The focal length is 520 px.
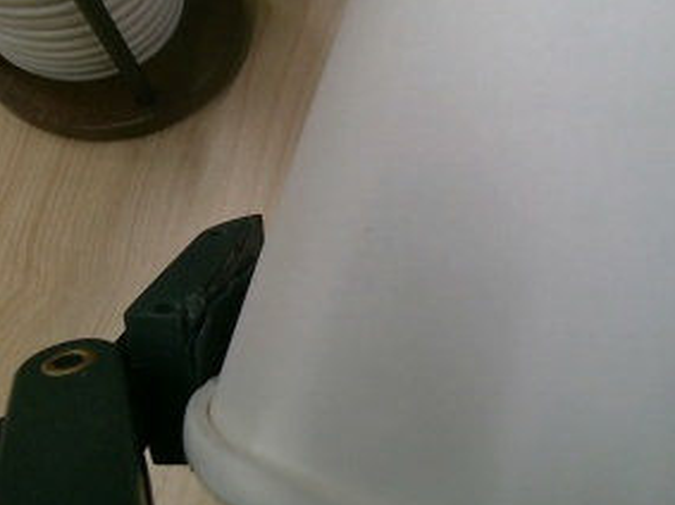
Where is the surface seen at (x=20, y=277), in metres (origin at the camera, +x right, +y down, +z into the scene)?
(-0.113, 0.009, 0.197)

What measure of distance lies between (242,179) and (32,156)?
79mm

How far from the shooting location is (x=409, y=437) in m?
0.057

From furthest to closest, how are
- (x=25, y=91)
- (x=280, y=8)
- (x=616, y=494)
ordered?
(x=280, y=8) → (x=25, y=91) → (x=616, y=494)

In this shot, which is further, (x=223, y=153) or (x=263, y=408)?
(x=223, y=153)

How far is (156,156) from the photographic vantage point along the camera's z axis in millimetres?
210

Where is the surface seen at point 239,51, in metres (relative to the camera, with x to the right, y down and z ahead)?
(-0.040, -0.084, 0.218)

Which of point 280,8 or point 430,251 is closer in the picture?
point 430,251

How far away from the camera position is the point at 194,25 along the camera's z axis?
210mm

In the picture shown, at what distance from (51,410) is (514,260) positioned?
51 mm

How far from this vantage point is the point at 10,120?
8.34 inches

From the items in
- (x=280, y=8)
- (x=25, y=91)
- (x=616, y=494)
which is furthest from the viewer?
(x=280, y=8)

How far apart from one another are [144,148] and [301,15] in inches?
3.47

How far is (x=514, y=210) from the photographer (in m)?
0.056

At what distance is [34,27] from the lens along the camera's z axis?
0.564 feet

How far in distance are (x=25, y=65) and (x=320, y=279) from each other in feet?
0.624

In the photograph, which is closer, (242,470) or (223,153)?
(242,470)

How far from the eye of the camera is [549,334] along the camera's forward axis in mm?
54

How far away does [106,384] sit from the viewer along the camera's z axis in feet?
0.195

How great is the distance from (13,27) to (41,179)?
0.056 meters

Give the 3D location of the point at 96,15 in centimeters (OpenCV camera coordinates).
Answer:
(-6.7, -6.7, 15.1)

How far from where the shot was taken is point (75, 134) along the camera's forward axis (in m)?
0.205

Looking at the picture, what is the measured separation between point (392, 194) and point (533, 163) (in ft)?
0.053
